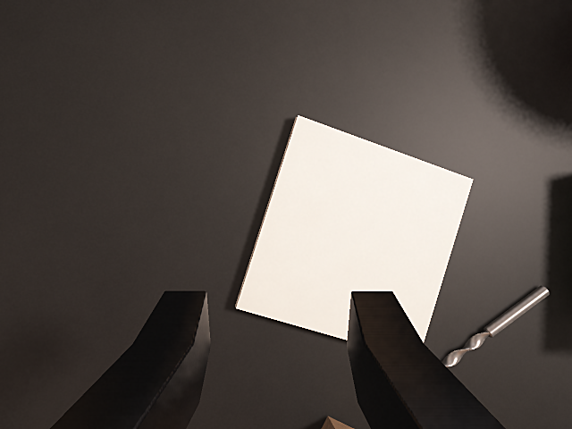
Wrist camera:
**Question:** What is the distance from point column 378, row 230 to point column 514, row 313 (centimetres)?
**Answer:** 7

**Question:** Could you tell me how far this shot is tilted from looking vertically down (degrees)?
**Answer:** 10

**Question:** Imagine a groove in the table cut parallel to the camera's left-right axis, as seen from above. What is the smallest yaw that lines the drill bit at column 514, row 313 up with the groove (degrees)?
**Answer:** 33

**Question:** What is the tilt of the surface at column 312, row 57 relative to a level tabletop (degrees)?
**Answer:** 0

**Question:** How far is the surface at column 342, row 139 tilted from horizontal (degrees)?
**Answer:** 0

